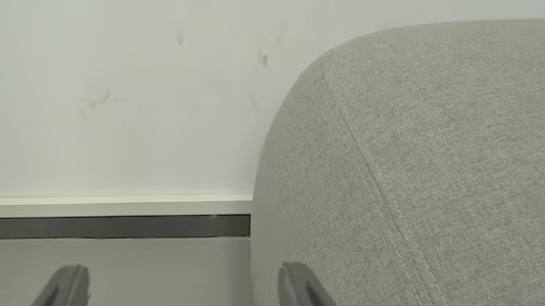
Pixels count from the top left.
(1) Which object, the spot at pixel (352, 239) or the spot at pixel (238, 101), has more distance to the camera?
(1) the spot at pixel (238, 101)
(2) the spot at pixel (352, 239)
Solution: 1
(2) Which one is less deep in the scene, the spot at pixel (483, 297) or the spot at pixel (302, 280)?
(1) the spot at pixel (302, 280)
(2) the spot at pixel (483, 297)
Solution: 1
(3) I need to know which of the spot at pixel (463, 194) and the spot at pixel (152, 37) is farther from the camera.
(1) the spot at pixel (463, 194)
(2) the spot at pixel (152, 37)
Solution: 2
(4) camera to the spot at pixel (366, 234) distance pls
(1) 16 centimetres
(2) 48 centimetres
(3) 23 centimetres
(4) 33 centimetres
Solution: 3
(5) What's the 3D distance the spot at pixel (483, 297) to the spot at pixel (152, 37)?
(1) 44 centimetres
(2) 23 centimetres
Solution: 1
